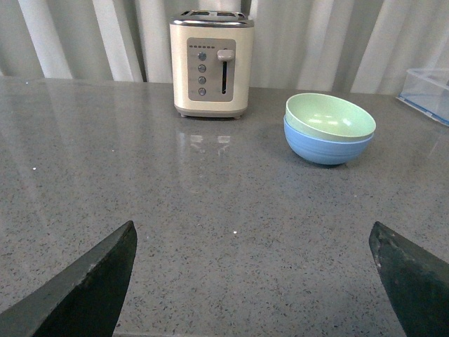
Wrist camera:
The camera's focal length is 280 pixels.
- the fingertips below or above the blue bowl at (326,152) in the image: below
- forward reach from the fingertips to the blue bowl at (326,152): 279 millimeters
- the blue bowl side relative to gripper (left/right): right
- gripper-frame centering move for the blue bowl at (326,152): 136 millimeters right / 104 millimeters down
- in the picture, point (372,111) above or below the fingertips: above
